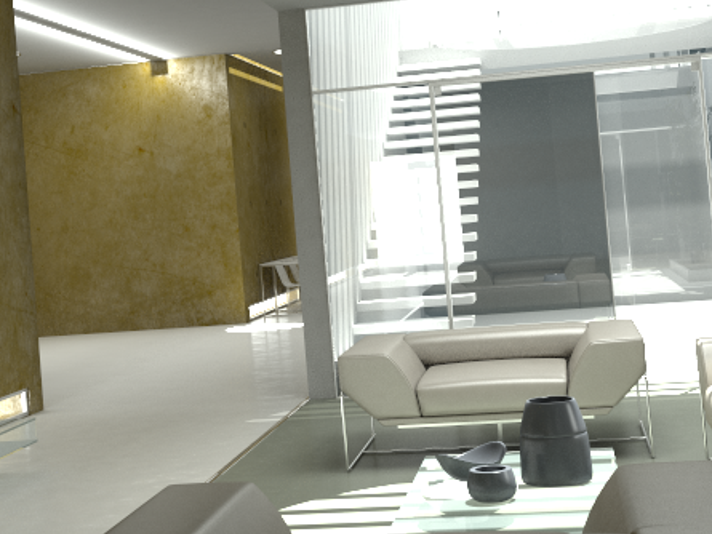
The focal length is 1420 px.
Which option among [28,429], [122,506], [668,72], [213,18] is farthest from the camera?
[213,18]

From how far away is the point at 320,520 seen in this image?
6.04m

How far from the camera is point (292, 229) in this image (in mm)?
20643

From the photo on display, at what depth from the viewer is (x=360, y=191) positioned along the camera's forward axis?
976cm

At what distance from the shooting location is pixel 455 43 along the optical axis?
962cm

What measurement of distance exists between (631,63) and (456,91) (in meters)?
1.16

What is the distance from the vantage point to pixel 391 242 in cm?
975

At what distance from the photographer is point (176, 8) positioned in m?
13.2

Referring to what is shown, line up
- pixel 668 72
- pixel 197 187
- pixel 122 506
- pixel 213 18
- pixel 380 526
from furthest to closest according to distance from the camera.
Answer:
pixel 197 187 > pixel 213 18 > pixel 668 72 > pixel 122 506 > pixel 380 526

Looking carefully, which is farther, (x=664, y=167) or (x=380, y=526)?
(x=664, y=167)

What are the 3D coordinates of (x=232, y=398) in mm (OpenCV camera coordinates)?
(-885, 940, 10216)

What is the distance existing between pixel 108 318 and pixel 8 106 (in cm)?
763

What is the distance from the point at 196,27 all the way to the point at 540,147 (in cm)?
610

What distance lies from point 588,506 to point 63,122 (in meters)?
13.4

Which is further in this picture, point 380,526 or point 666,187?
point 666,187

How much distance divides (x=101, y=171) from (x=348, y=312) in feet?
27.3

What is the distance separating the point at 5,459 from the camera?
27.0ft

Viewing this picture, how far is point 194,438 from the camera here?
8.50 metres

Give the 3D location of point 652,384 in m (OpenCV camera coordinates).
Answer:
(1.91, 0.75, 9.36)

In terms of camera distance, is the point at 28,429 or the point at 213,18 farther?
the point at 213,18

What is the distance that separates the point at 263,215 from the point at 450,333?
11.1 m

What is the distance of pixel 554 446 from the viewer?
535 centimetres

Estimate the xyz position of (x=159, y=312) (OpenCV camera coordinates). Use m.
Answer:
(-2.42, 0.56, 17.39)
